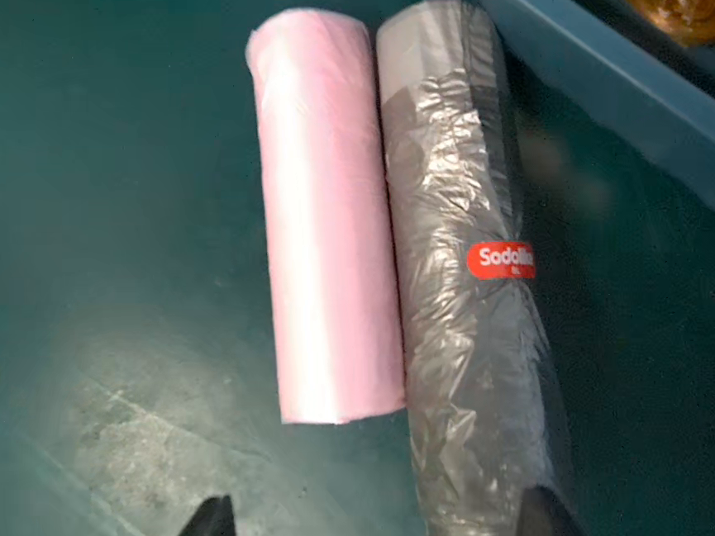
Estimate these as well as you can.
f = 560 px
Operator: Width of the pink roll at column 326, row 230 please. Give it in centimeters.
Robot: 4.1cm
Operator: How much does the pink roll at column 326, row 230 measure along its longest side? Give it in centimeters.
Robot: 12.8cm
Operator: what depth is the grey roll at column 470, row 280 at
Give it in centimeters.
Robot: 16.3cm
